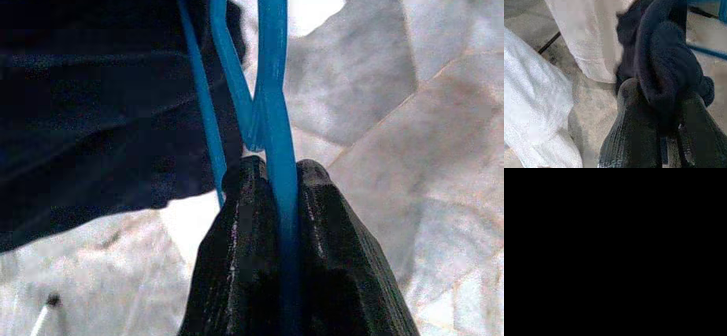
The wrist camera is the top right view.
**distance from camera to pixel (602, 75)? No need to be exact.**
I'd estimate 87 centimeters.

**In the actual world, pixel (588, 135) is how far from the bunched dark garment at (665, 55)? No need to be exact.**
It comes to 82 centimeters.

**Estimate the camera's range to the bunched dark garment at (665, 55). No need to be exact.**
Close to 8 centimeters.

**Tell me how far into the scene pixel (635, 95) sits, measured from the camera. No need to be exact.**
Its depth is about 7 centimeters.

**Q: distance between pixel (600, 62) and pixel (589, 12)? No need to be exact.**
roughly 21 centimeters

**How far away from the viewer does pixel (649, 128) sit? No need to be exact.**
Somewhere near 6 centimeters.

